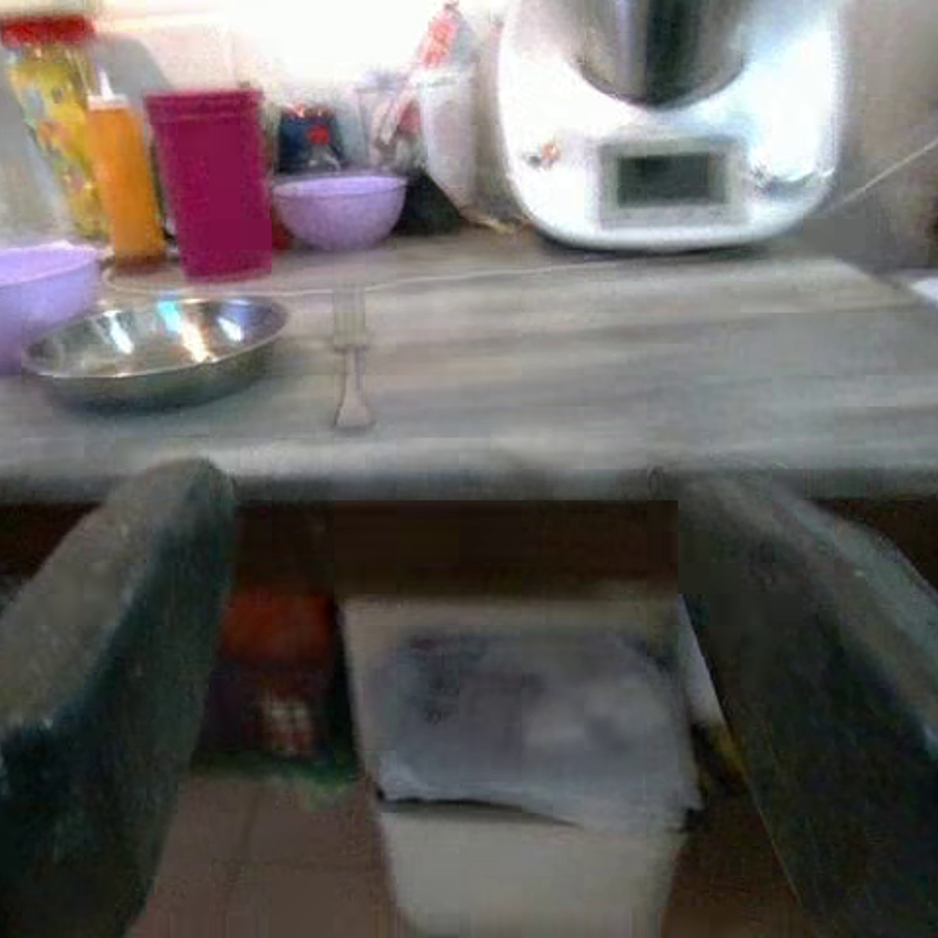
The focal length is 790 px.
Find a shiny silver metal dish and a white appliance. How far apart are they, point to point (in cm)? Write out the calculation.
Shiny silver metal dish: pixel (155, 342), depth ≈ 48.0 cm
White appliance: pixel (665, 118), depth ≈ 66.1 cm
Difference in the image plane ≈ 42.9 cm
Depth difference = 66.1 - 48.0 = 18.1 cm
Straight-line distance = √(difference in the image plane² + depth difference²) = √(42.9² + 18.1²) = 46.6 cm
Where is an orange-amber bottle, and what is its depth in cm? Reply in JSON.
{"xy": [124, 182], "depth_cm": 72.5}
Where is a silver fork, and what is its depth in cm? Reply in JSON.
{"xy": [352, 372], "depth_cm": 45.7}
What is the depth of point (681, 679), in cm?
82.7
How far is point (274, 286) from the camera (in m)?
0.670
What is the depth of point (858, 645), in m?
0.065
